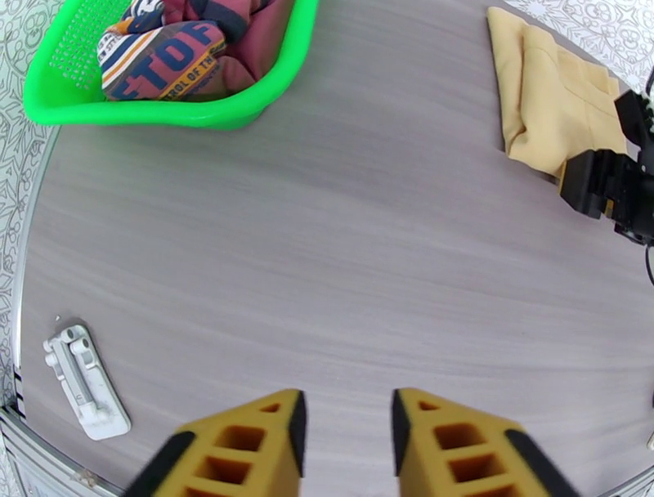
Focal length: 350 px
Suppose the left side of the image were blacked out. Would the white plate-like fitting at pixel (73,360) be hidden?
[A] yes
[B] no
A
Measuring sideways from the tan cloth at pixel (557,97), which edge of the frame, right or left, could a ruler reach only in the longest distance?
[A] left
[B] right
A
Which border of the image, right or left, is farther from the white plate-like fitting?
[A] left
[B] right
B
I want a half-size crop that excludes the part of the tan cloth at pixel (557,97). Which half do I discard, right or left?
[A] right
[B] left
A
